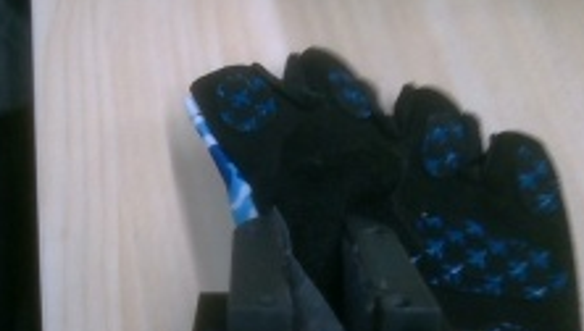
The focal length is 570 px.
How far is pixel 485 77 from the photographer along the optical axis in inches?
6.51

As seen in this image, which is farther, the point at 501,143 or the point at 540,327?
the point at 501,143

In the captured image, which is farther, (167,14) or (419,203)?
(167,14)

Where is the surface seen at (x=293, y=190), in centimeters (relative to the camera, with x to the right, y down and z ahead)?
(0.0, 0.4, 9.7)

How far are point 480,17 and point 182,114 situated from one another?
9.3 centimetres

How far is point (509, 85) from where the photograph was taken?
0.542 ft

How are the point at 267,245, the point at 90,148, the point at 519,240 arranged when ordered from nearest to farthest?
the point at 267,245 < the point at 519,240 < the point at 90,148

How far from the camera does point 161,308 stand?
4.75 inches

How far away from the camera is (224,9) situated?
0.164 meters

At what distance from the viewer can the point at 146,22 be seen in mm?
158

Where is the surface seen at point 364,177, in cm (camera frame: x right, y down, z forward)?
(1.3, 0.2, 10.4)

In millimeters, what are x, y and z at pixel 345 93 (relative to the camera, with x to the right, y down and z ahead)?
(11, -15, 120)

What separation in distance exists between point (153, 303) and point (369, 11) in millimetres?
103

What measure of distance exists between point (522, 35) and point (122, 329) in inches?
5.44

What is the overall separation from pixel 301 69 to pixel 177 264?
5.1 cm

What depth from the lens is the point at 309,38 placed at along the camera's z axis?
0.163 m

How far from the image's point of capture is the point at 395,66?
0.533ft

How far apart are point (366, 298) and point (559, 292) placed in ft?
0.147

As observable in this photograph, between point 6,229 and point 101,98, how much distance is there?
0.093 metres

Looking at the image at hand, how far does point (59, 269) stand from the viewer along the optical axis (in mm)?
121

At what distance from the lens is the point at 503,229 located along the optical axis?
4.34 inches

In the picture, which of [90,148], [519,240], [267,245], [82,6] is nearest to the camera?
[267,245]
